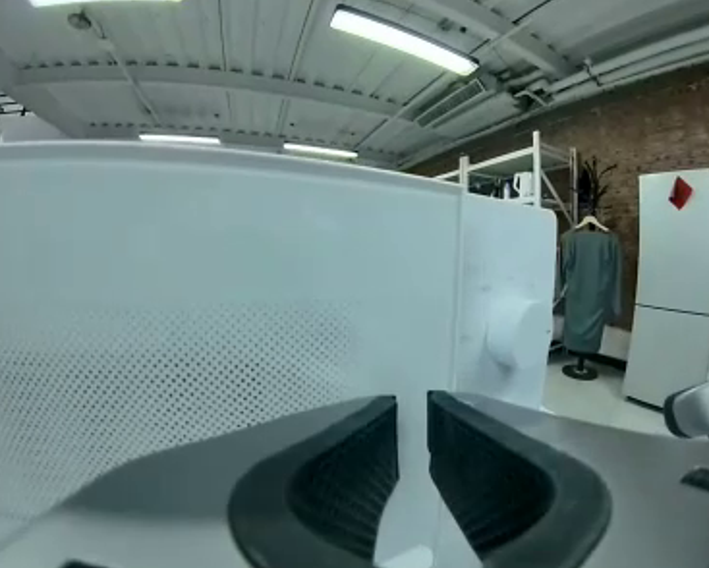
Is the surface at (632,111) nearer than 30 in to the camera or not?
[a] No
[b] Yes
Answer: [a] No
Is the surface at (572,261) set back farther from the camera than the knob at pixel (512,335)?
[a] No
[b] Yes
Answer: [b] Yes
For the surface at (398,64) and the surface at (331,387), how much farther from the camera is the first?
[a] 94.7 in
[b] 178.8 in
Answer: [a] 94.7 in
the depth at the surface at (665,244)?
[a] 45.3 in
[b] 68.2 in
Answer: [a] 45.3 in
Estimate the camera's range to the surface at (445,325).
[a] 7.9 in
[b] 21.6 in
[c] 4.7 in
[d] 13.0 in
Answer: [c] 4.7 in
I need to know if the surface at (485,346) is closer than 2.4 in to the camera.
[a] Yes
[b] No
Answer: [b] No
